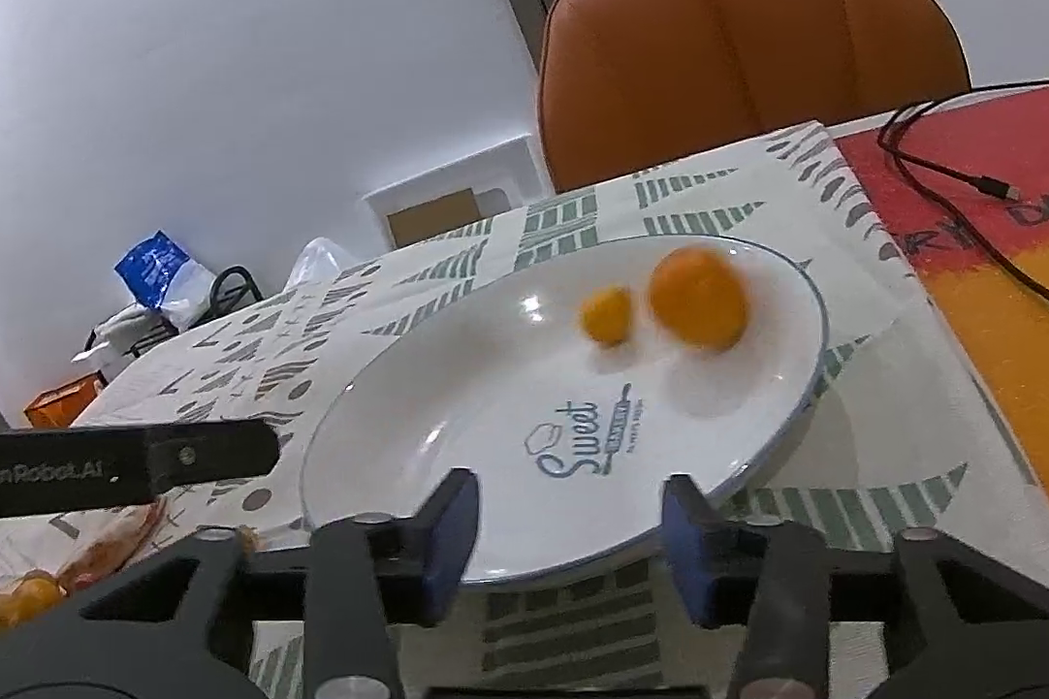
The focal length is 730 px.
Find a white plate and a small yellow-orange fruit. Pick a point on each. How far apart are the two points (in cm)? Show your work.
White plate: at (430, 412), depth ≈ 31.8 cm
Small yellow-orange fruit: at (607, 315), depth ≈ 31.7 cm
Gap across the image ≈ 9.0 cm
Depth gap = 31.8 - 31.7 = 0.1 cm
Straight-line distance = √(gap across the image² + depth gap²) = √(9.0² + 0.1²) = 9.0 cm
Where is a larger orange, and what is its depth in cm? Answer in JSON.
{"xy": [697, 298], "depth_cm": 27.1}
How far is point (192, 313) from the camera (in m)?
1.825
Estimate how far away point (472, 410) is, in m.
0.322
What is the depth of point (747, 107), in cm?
76.9
